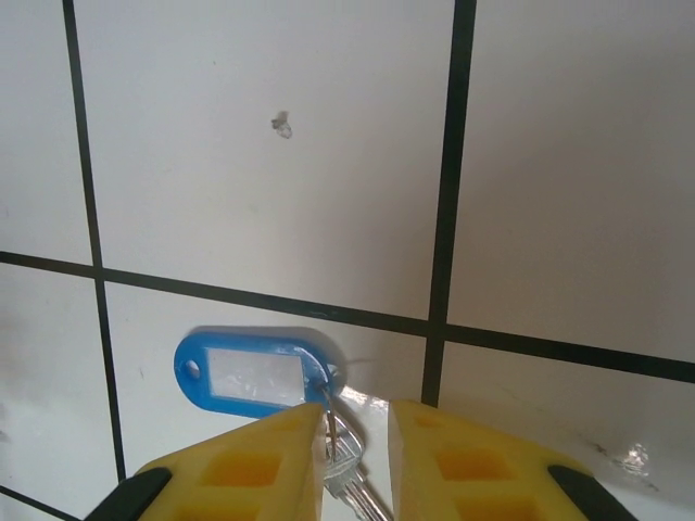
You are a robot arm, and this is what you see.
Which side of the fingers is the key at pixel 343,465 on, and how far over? left 0.3 cm
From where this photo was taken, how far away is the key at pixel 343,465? 11.1 cm
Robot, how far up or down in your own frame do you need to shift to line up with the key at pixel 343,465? down 2.4 cm
